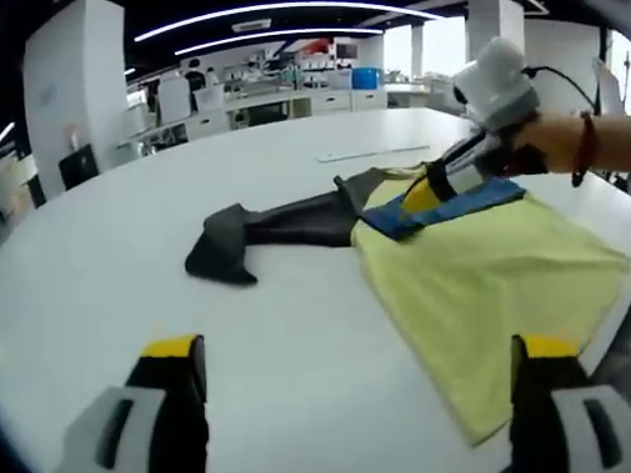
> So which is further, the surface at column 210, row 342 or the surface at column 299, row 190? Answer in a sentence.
The surface at column 299, row 190 sits farther back.
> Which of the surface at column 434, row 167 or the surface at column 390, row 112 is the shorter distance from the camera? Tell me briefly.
The surface at column 434, row 167, I think.
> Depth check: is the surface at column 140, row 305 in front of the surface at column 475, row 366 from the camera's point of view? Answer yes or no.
no
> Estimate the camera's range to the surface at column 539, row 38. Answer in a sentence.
Its depth is about 241.2 cm.
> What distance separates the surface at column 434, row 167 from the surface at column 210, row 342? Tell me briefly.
Estimated: 27.8 cm.
